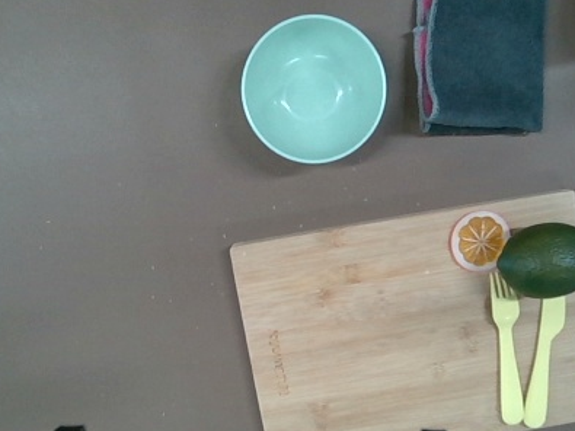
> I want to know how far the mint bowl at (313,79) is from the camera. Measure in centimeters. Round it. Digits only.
50
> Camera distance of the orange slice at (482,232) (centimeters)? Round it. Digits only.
53
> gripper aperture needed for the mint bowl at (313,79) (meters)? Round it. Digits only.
0.12
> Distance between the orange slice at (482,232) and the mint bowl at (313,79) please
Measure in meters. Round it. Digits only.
0.21
